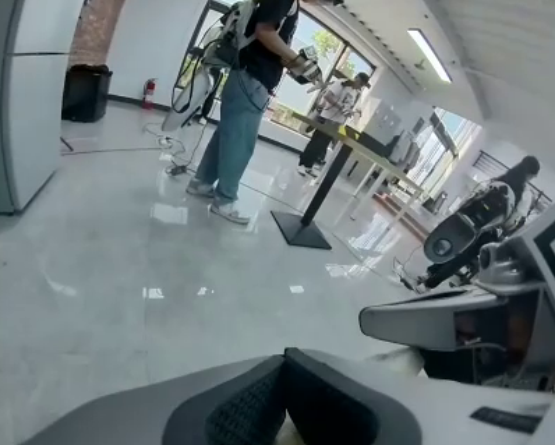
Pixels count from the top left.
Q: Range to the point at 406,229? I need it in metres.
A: 3.376 m
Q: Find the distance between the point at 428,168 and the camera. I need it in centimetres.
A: 522.7 cm
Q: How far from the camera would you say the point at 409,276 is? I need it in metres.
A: 1.738 m
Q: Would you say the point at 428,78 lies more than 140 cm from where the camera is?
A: Yes
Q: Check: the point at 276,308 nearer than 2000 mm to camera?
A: Yes
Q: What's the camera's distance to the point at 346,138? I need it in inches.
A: 35.7 in
